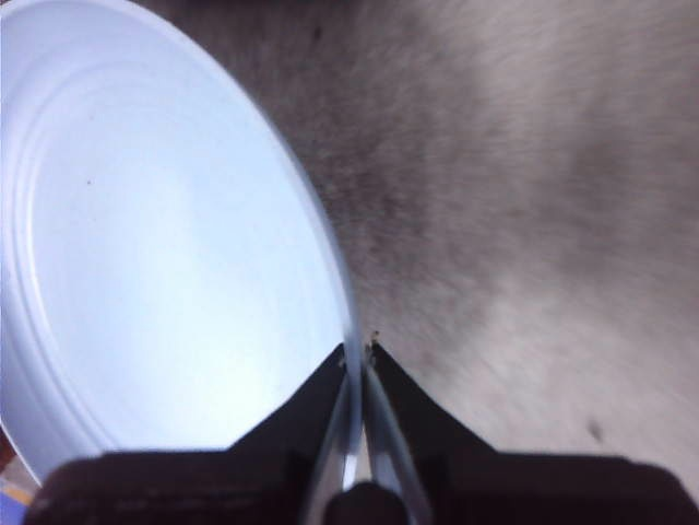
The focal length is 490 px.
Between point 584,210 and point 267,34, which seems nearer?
point 584,210

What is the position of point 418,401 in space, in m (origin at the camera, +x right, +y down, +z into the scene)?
(0.012, 0.028, 0.096)

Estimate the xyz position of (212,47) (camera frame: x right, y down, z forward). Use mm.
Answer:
(-60, -87, 202)

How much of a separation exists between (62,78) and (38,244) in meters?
0.075

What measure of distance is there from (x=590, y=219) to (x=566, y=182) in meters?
0.013

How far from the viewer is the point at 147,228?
0.582 ft

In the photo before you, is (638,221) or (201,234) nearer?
(638,221)

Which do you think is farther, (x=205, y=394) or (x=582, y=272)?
(x=205, y=394)

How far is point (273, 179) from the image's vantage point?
0.465 ft

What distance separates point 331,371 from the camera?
11.0 centimetres

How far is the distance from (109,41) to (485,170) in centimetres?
12.2

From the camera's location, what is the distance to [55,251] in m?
0.202

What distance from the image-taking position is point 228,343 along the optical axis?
6.82 inches

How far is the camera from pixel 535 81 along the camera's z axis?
150 millimetres

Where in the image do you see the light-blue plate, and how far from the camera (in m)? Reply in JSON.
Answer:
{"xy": [164, 252], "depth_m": 0.177}

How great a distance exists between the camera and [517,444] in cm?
16.9

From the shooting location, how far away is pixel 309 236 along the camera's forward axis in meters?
0.142

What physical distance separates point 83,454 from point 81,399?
23 millimetres
